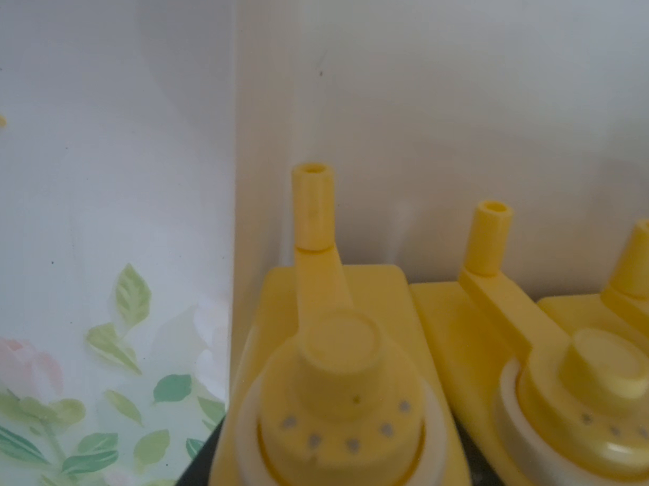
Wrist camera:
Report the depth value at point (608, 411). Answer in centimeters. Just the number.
7.0
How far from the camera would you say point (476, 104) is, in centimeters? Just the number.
11.1
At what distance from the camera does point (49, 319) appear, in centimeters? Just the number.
17.8
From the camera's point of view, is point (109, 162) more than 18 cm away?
no
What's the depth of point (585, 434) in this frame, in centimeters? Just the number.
6.8
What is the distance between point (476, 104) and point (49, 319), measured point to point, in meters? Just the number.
0.206
